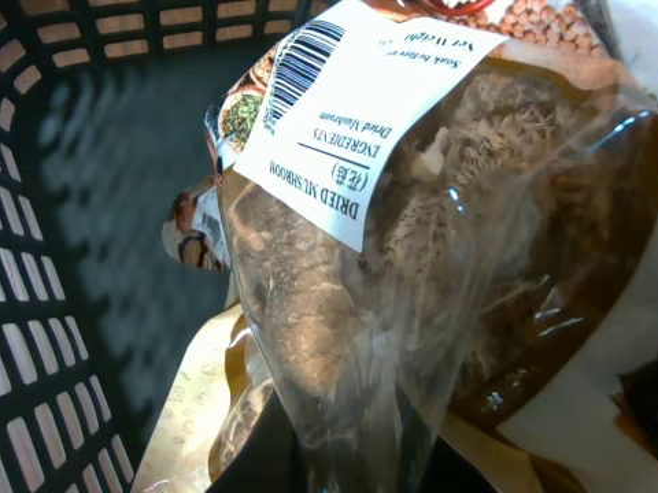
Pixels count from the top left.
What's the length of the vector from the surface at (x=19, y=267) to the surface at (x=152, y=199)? 95 mm
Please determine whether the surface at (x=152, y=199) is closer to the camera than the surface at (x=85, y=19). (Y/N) N
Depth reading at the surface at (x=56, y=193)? 294 mm
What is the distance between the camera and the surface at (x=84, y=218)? 296 mm
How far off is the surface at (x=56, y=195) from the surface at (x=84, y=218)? 21 mm
